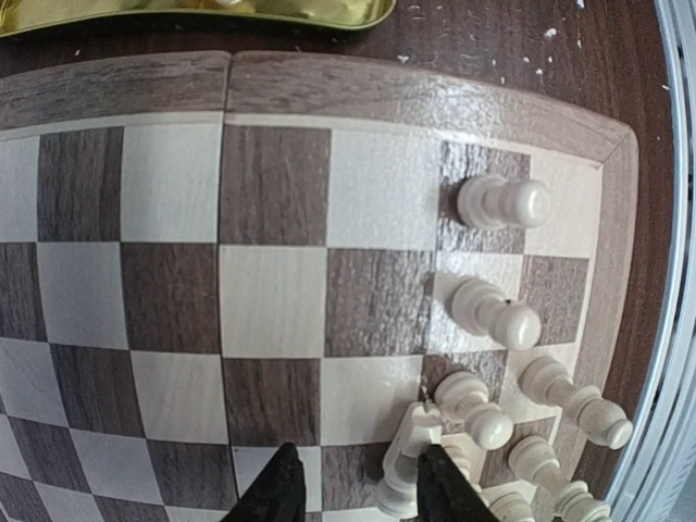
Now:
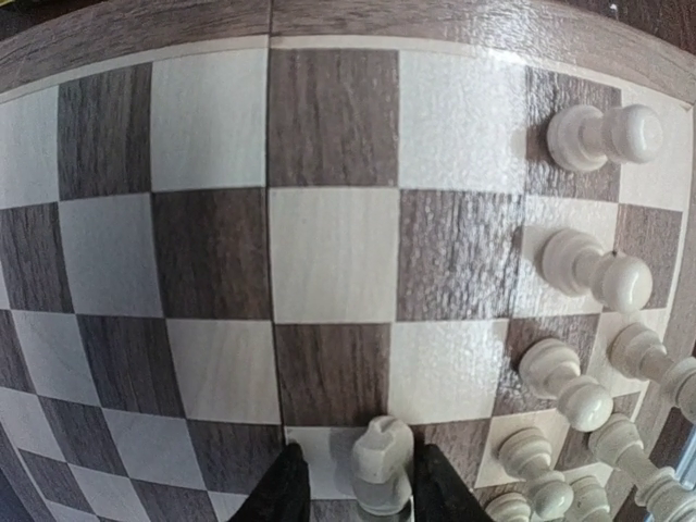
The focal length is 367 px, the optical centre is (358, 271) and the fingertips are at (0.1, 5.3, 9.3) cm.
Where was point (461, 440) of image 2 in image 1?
[386, 459]
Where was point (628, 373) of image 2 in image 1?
[537, 400]
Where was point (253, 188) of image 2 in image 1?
[207, 244]
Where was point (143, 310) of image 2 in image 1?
[110, 342]
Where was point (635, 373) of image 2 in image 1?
[543, 400]
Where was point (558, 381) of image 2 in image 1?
[466, 407]
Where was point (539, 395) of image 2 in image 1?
[453, 420]
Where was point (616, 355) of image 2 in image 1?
[525, 384]
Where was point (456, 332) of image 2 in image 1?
[376, 366]
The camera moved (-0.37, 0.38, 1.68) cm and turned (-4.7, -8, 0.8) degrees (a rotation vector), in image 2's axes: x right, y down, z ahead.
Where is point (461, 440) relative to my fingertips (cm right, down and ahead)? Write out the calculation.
Same point in image 1: (386, 459)
Lens distortion: too large to triangulate
Depth by eye ~ 9.5 cm
Right of the camera ~ 3.0 cm
Down from the camera ~ 4.9 cm
From the fingertips = (right, down, depth) - fingertips = (3.0, 4.9, 9.5) - (0.1, 5.3, 9.3) = (2.9, -0.4, 0.2) cm
Would the fingertips close on that exact spot? maybe
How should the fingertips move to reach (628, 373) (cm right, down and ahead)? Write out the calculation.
Same point in image 1: (537, 400)
Lens distortion: too large to triangulate
Depth by eye ~ 8.4 cm
Right of the camera ~ 7.9 cm
Down from the camera ~ 3.0 cm
From the fingertips = (right, down, depth) - fingertips = (7.9, 3.0, 8.4) - (0.1, 5.3, 9.3) = (7.8, -2.3, -0.9) cm
Would the fingertips close on that exact spot? no
